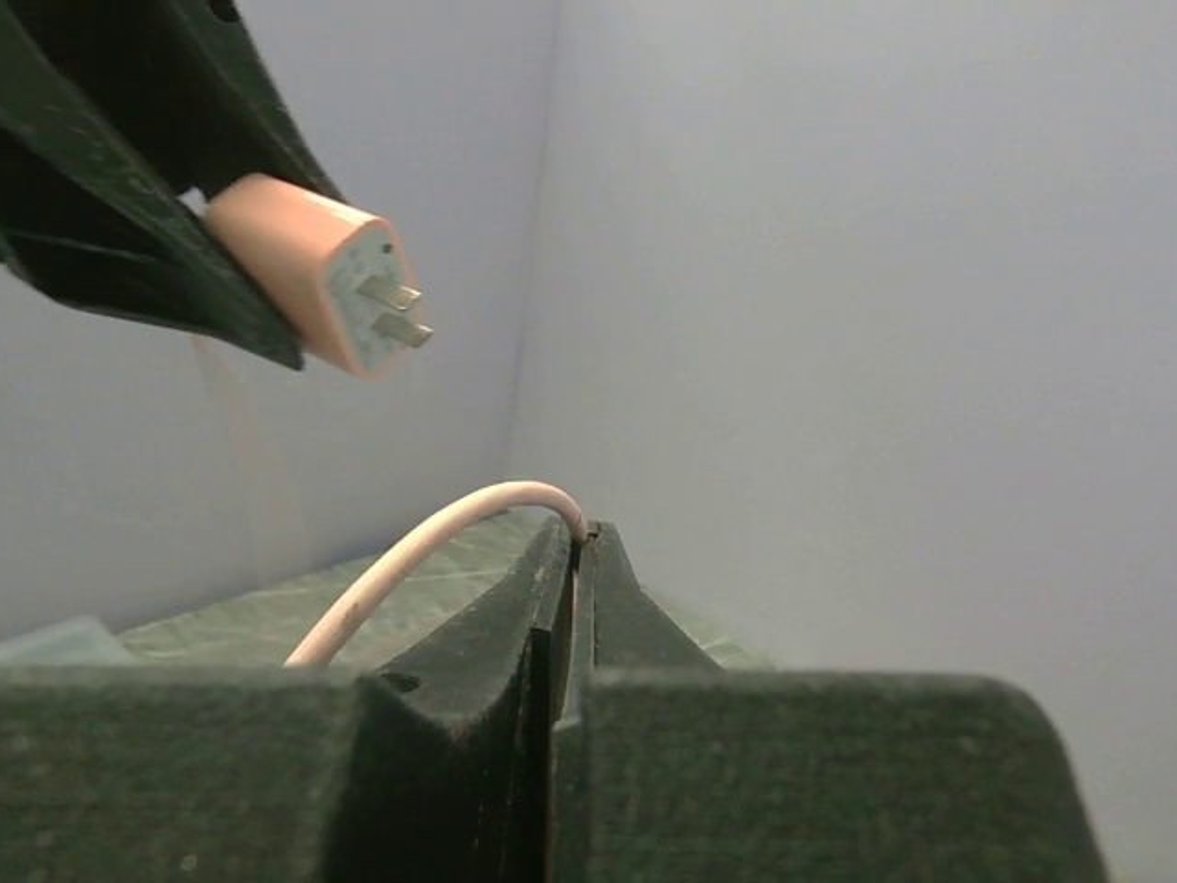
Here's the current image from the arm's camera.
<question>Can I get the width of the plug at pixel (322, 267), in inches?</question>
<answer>1.3 in</answer>
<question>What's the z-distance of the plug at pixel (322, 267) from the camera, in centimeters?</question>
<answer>18.5 cm</answer>
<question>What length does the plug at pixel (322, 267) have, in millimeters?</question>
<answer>57 mm</answer>
